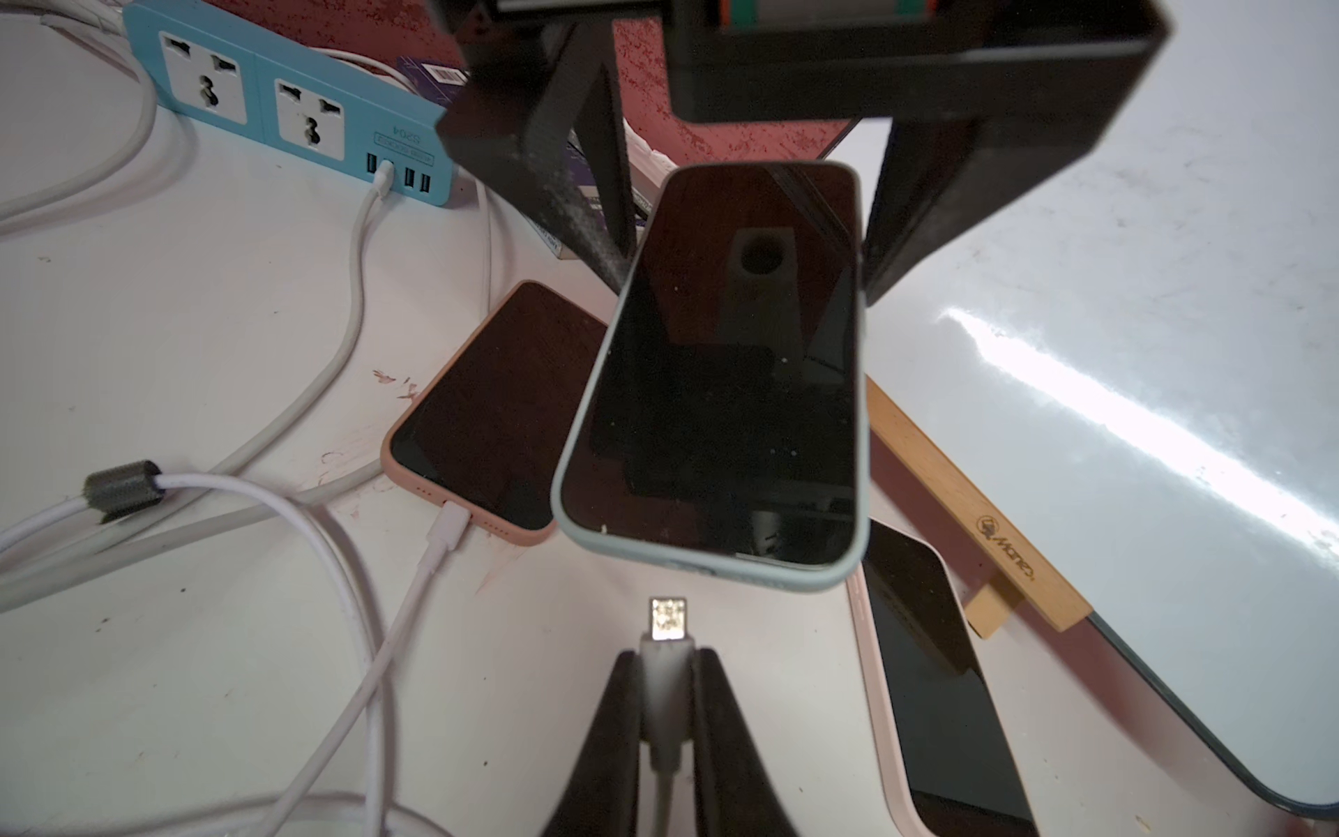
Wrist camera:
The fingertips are 0.08 m off the table.
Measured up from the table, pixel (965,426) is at 0.07 m.
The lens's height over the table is 0.17 m.
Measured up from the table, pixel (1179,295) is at 0.17 m.
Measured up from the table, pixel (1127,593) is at 0.06 m.
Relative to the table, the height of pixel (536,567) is 0.00 m.
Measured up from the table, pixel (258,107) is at 0.02 m.
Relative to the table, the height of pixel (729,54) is 0.17 m.
